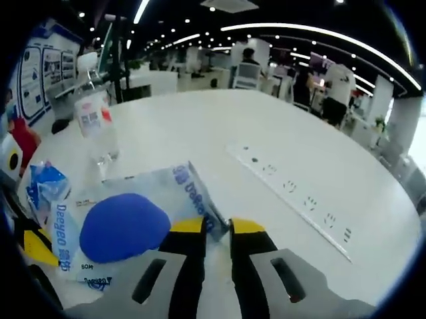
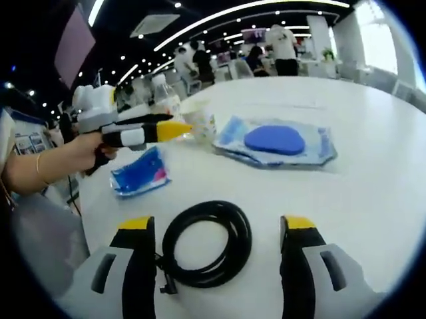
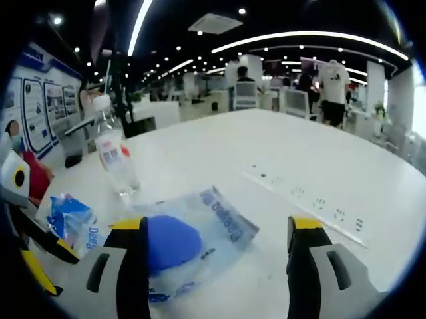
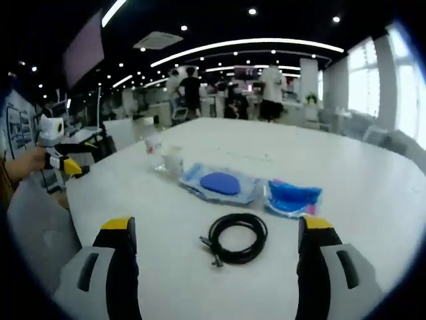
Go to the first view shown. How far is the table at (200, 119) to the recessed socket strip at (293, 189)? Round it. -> Around 10 inches
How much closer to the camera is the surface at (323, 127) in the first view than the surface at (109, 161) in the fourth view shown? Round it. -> 4 inches
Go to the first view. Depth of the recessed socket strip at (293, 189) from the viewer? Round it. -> Around 7 inches
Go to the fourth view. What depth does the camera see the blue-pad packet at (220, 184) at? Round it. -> Around 14 inches
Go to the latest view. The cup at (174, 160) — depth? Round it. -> Around 15 inches
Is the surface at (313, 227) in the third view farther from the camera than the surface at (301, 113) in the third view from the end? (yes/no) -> No
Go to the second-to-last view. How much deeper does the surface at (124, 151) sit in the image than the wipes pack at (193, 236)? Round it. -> Around 2 inches
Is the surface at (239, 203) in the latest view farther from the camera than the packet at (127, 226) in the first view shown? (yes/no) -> Yes
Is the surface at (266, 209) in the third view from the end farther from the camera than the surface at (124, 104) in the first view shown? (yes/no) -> No
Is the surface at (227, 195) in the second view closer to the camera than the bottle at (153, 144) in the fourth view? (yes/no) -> Yes
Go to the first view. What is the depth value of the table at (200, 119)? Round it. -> Around 13 inches
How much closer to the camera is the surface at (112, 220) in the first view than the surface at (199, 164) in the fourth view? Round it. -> 13 inches
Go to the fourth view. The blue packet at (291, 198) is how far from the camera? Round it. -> Around 11 inches
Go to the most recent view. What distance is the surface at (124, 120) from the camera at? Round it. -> Around 70 inches
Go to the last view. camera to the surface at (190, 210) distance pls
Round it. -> Around 12 inches
